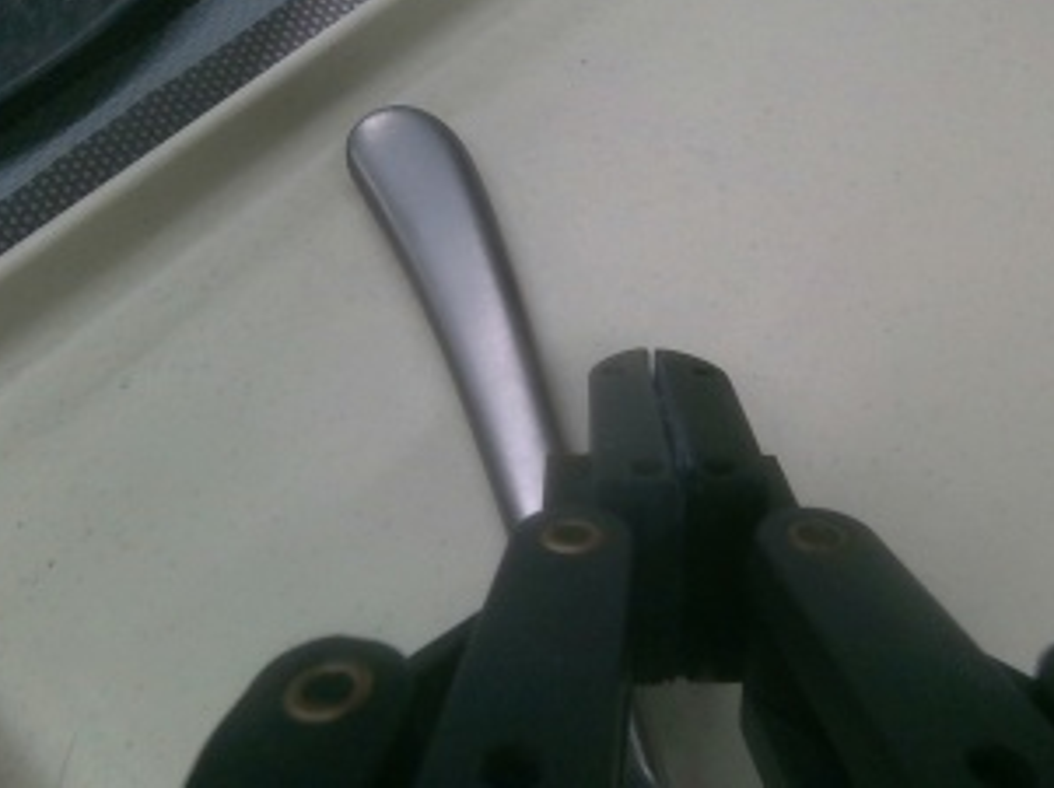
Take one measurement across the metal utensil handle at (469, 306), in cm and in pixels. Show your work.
Physical size: about 1.4 cm
Edges: (433, 323), (516, 286)
Size in pixels = sqrt((516 - 433)^2 + (323 - 286)^2) = 91 px
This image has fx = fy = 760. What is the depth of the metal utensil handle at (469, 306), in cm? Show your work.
Depth = focal length * physical size / size in pixels = 760 * 1.4 / 91 = 11.7 cm
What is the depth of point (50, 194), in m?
0.127
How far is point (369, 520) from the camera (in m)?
0.111
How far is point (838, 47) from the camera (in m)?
0.141
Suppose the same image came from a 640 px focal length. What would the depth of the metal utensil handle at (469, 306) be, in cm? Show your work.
Depth = focal length * physical size / size in pixels = 640 * 1.4 / 91 = 9.8 cm
